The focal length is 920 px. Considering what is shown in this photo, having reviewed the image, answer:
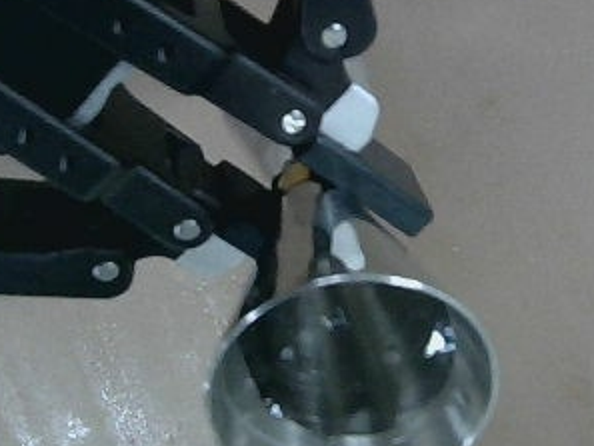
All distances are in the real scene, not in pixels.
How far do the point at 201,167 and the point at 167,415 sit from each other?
23.4 centimetres

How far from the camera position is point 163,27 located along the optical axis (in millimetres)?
143

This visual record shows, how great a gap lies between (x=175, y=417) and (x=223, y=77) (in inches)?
10.50

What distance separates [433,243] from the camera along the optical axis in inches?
14.13

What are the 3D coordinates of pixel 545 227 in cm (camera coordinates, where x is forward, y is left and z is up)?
(35.2, -9.4, -0.1)

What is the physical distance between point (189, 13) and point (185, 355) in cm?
25.5

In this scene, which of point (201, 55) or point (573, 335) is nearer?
point (201, 55)

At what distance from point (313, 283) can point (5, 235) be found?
0.229ft

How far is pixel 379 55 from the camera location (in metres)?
0.34

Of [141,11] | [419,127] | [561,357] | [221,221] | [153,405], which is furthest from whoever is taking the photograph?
[153,405]

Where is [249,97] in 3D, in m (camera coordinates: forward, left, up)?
(0.157, 0.008, 0.022)

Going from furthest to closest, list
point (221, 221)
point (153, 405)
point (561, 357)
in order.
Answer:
point (153, 405)
point (561, 357)
point (221, 221)

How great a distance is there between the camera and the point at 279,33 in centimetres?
16.1

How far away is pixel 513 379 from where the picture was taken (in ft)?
1.22

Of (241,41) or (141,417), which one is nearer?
(241,41)

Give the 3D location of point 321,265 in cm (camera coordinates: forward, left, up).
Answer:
(13.9, -0.4, -0.6)

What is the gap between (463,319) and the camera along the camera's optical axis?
0.14m

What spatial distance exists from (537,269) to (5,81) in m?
0.26

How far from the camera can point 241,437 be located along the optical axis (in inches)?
5.97

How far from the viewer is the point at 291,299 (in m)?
0.14

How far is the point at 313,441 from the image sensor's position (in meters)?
0.15

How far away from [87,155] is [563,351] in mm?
260

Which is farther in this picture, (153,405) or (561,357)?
(153,405)
